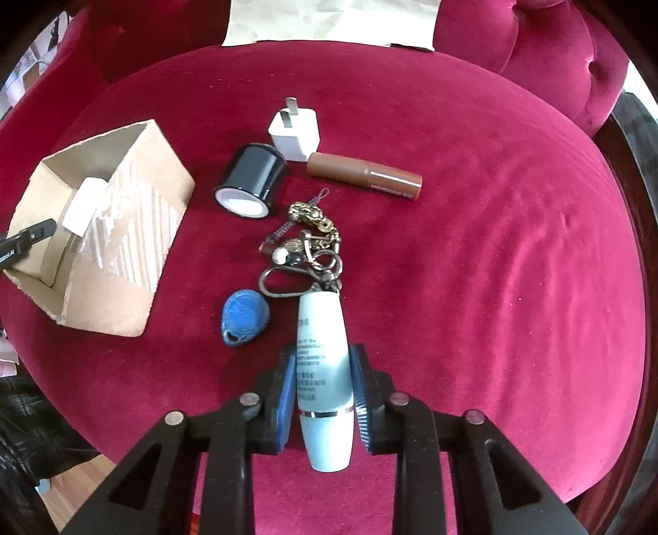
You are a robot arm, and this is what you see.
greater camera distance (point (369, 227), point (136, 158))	Point (369, 227)
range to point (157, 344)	5 inches
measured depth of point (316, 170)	6 inches
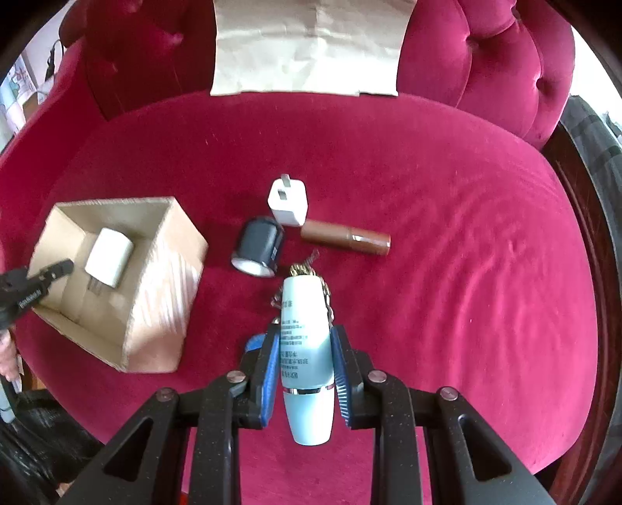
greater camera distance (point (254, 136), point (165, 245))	Point (254, 136)
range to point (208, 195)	9 inches
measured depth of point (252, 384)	3 inches
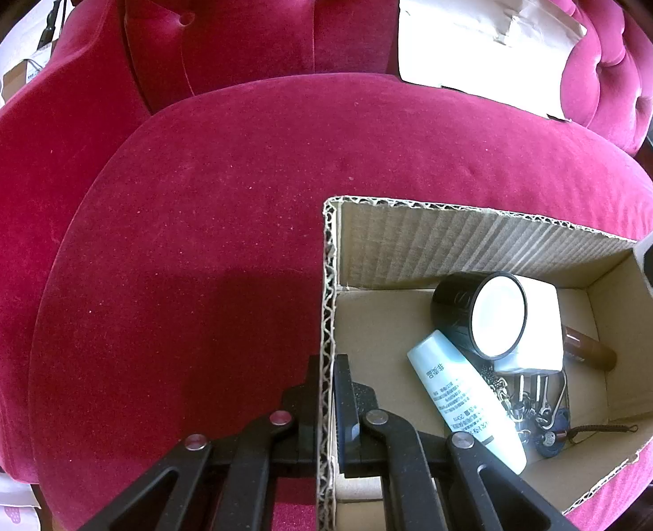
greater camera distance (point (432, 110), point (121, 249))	Point (432, 110)
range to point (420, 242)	4 inches
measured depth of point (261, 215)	7 inches
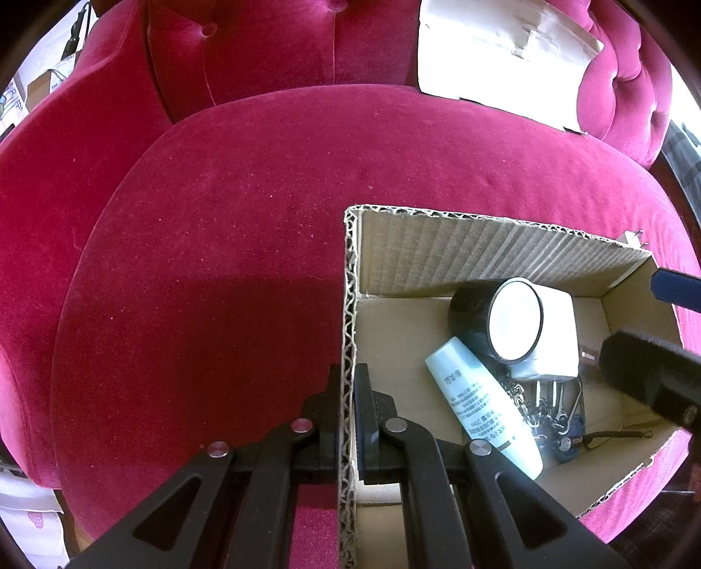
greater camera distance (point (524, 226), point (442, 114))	Point (442, 114)
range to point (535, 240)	4 inches
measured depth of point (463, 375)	4 inches
